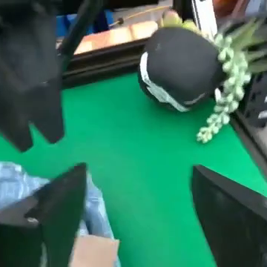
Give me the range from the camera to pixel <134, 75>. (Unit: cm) 39.3 centimetres.
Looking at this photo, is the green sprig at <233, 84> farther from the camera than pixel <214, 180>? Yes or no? Yes.
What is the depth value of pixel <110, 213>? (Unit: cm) 23.8 centimetres.
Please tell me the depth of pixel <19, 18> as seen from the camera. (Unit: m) 0.112 metres.
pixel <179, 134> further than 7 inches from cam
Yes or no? Yes.
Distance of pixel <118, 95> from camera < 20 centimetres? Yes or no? No.
